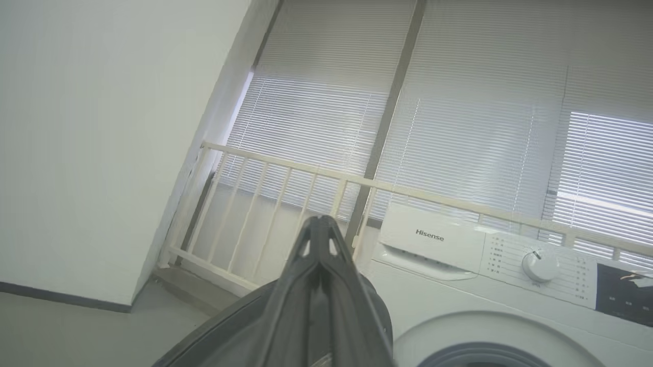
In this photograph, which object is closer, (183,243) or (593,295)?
(593,295)

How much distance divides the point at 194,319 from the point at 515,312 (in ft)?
4.62

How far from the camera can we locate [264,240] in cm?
138.2

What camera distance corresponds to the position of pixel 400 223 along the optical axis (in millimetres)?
502

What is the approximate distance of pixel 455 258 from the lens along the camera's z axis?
44.9 centimetres

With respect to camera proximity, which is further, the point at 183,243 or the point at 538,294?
the point at 183,243

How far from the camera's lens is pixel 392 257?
48.7cm

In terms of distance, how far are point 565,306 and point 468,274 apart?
5.93 inches

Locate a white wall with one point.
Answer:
(91, 142)

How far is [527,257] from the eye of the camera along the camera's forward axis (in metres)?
0.41

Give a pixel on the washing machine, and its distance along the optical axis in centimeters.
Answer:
(459, 285), 43.7 centimeters

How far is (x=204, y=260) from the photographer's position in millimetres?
1482

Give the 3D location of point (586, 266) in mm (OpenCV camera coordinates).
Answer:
(436, 148, 393)

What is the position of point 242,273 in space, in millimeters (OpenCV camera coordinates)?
(-479, 537, 1377)

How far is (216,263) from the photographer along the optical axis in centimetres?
145.7

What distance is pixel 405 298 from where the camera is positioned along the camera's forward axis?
457mm

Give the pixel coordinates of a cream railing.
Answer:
(285,184)

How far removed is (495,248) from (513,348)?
161mm

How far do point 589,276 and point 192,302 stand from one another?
1643 millimetres
